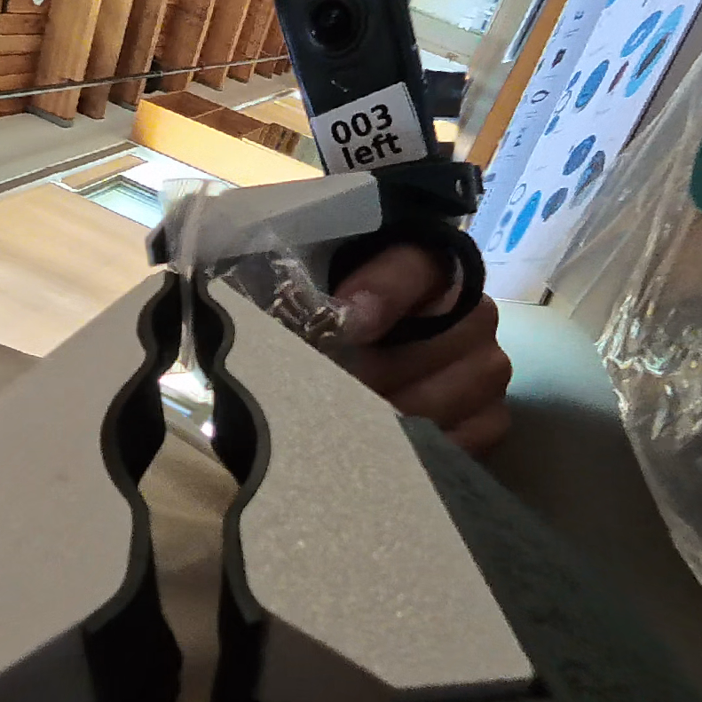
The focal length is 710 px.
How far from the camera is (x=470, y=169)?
0.223 metres

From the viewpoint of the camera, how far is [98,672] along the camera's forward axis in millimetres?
66

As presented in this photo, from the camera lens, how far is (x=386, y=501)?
0.085 meters

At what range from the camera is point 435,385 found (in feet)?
0.798

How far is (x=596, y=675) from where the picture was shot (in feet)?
0.232

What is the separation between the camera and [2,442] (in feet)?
0.274

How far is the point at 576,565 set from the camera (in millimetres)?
82

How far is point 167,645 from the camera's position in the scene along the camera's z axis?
0.844ft
